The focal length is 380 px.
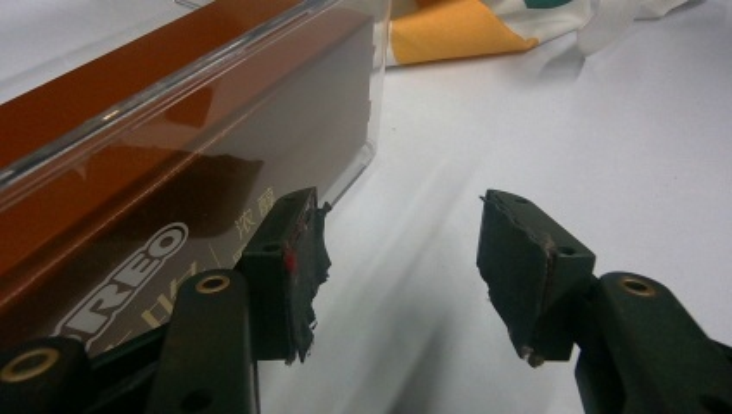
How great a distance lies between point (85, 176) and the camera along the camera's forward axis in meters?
0.067

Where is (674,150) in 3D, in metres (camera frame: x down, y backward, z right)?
(-0.027, -0.176, 0.147)

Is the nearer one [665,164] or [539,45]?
[665,164]

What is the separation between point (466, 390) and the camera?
105mm

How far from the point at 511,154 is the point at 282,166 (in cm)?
11.1

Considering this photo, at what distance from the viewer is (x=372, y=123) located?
0.146 metres

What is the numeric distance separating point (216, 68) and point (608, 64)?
24.3 centimetres

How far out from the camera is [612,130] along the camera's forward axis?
18.4 cm

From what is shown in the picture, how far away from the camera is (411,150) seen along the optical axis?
0.168m

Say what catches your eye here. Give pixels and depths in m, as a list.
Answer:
- brown packet (130, 188): 0.068 m

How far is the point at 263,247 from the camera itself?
70 mm

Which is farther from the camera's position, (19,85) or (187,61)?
(19,85)

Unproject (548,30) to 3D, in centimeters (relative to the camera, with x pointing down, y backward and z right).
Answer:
(-11.2, -23.5, 11.6)

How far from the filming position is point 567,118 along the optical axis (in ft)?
0.617

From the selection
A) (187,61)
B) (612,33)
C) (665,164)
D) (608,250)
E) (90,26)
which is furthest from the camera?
(90,26)

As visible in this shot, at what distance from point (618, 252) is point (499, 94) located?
0.331ft

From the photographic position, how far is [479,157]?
6.57 inches

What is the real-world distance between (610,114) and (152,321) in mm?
218
